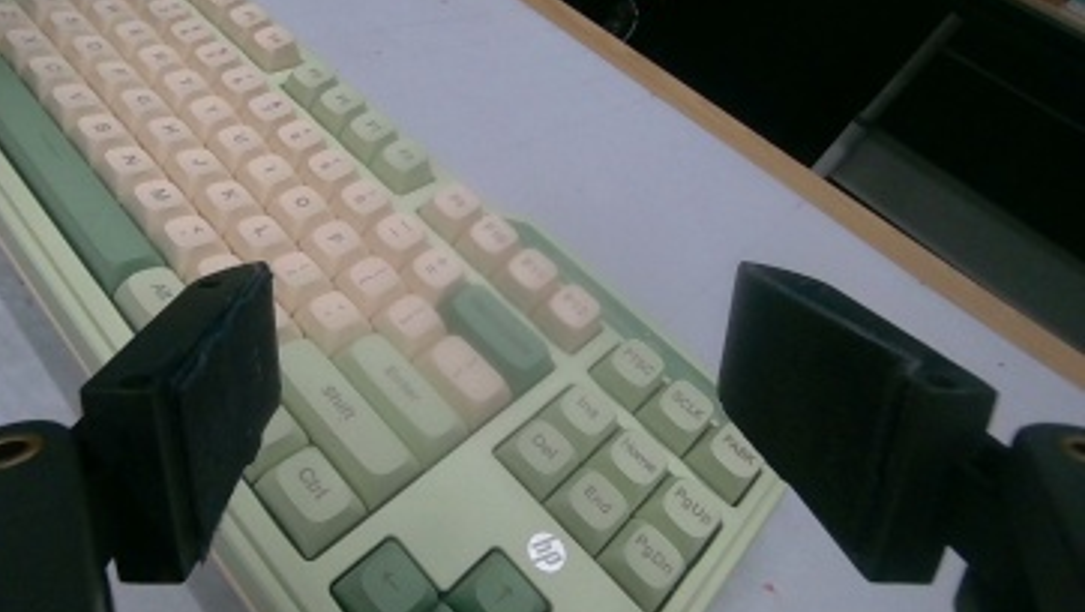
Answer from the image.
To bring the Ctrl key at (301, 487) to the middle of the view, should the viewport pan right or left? Left.
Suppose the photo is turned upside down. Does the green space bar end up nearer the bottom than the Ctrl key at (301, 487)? Yes.
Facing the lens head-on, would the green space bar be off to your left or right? Right.
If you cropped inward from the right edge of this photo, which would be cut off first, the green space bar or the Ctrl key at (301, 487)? The Ctrl key.
